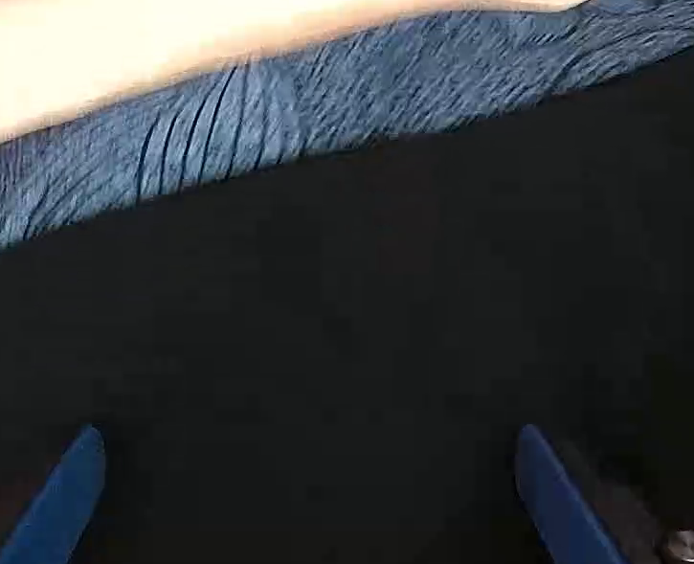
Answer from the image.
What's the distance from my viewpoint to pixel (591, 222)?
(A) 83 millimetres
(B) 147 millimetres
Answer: B
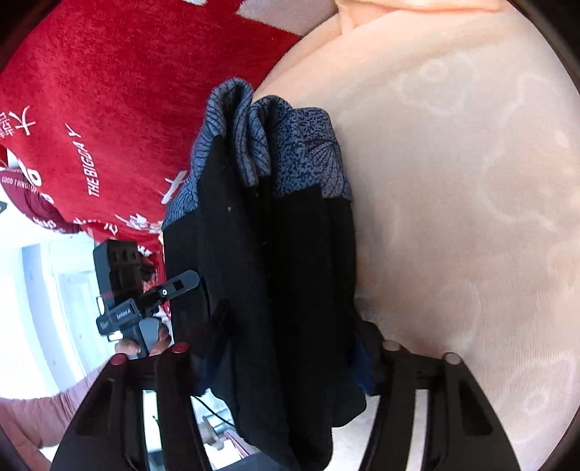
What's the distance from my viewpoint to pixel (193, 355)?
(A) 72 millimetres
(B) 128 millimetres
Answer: A
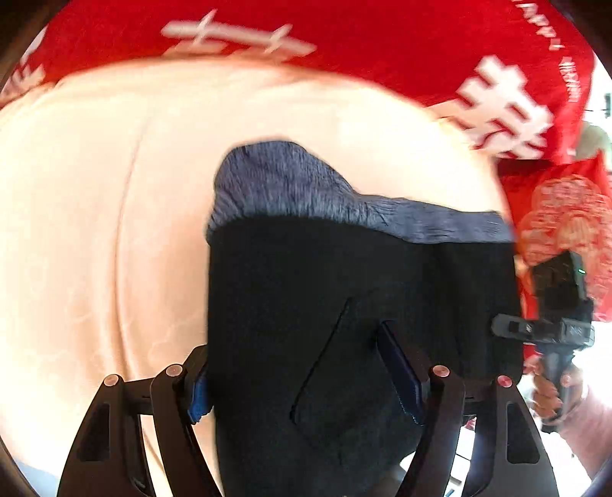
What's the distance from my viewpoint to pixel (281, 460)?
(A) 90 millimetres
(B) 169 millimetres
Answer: A
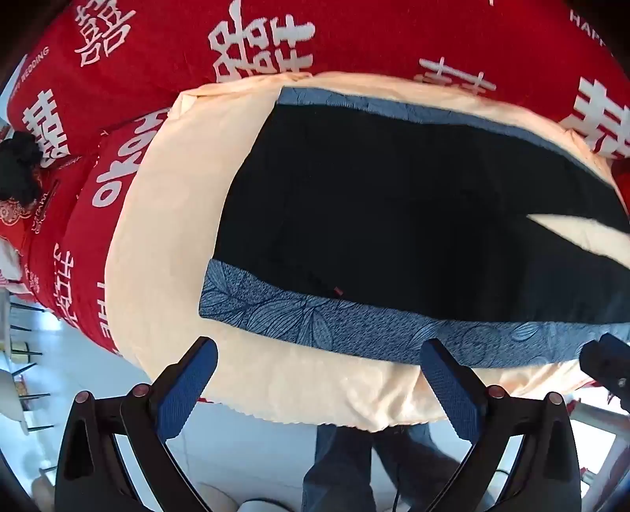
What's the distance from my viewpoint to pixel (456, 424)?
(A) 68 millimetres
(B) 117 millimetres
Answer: A
